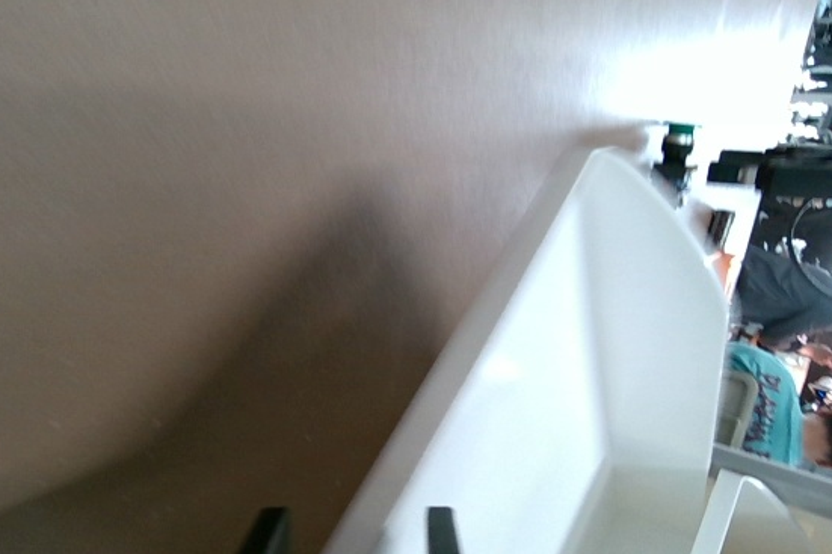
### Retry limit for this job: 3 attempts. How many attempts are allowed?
3 attempts

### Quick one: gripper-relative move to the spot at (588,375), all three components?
11.7 cm to the right, 1.7 cm up and 16.3 cm forward

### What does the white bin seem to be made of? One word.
Plastic

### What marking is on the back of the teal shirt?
Dark lettering

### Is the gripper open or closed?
The gripper is open, with a gap between its two dark fingertips.

